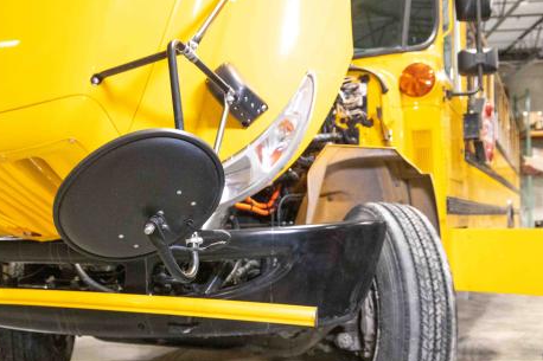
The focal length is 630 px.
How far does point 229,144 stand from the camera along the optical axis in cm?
169

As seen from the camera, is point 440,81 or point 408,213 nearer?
point 408,213

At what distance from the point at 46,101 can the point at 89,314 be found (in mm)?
730

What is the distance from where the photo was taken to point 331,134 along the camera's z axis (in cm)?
248

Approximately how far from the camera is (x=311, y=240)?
180cm

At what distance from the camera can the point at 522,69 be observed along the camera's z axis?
21.6 meters

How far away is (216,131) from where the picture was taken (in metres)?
1.66

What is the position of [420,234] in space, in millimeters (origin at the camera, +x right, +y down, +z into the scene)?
(515, 189, 2170)

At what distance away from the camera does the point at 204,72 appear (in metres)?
1.55

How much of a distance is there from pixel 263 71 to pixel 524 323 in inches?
172

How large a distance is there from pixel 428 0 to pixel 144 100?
7.23 ft

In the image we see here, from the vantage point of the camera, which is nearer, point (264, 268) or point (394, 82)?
point (264, 268)

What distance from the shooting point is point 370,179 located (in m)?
2.63

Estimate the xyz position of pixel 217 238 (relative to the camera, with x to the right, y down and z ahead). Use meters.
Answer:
(-0.14, 0.15, 1.60)

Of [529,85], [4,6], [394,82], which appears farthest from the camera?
[529,85]

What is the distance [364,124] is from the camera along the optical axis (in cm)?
283

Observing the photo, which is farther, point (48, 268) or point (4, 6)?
point (48, 268)

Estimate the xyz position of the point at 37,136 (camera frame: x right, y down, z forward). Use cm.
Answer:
(-56, -10, 148)

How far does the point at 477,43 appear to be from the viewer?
3.22 m

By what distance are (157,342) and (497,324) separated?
144 inches

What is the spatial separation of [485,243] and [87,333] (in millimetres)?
1909

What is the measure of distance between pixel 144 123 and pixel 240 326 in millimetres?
666

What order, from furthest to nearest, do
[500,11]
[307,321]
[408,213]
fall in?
[500,11]
[408,213]
[307,321]
